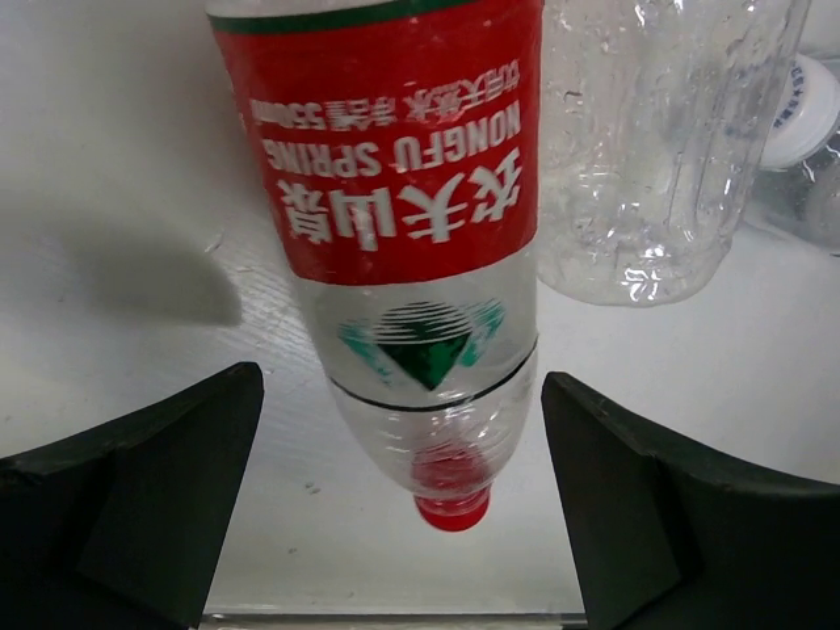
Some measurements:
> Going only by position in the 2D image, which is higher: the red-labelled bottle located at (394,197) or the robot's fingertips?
the red-labelled bottle located at (394,197)
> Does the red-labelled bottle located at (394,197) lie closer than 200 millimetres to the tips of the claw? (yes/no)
yes
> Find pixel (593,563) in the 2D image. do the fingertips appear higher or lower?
higher
